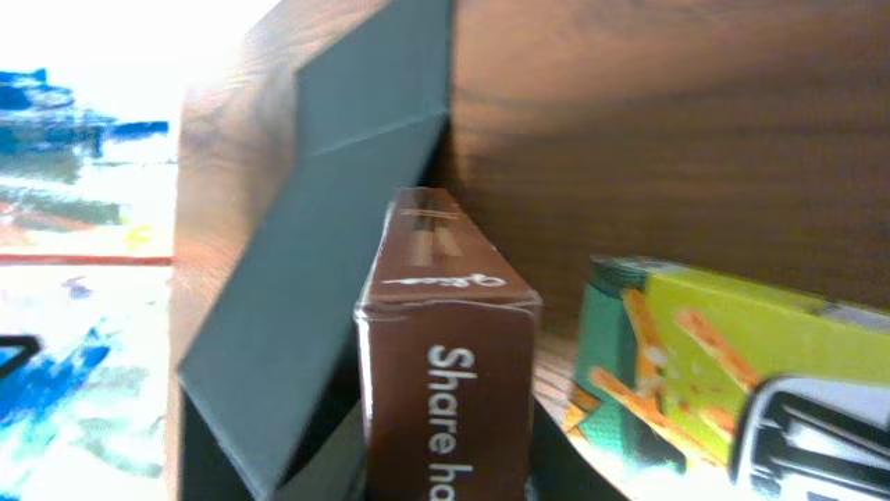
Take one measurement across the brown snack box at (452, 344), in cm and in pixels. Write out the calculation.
Actual size ≈ 2.3 cm
Edges: (359, 344), (533, 344)
Size in pixels = 533 − 359 = 174 px
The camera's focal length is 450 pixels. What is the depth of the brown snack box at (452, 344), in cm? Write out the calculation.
Distance from the camera = focal length × actual size ÷ size in pixels = 450 × 2.3 ÷ 174 = 5.9 cm
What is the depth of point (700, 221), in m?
0.125
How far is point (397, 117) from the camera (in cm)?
25.1
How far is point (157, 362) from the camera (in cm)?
111.3
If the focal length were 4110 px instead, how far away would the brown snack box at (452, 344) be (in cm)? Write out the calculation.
Distance from the camera = focal length × actual size ÷ size in pixels = 4110 × 2.3 ÷ 174 = 54.3 cm
